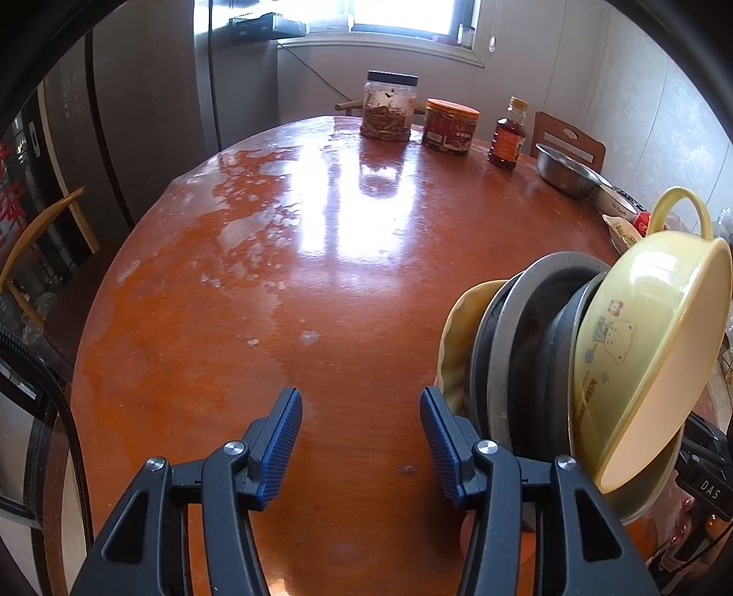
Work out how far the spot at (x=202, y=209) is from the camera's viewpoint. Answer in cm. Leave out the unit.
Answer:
27.0
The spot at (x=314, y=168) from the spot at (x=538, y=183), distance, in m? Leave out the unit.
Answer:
0.434
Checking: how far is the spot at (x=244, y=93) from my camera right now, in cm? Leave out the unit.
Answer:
68.2
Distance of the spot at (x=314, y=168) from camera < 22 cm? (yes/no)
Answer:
no
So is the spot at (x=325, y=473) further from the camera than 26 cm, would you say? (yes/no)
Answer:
no
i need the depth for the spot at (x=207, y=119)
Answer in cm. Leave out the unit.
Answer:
56.1
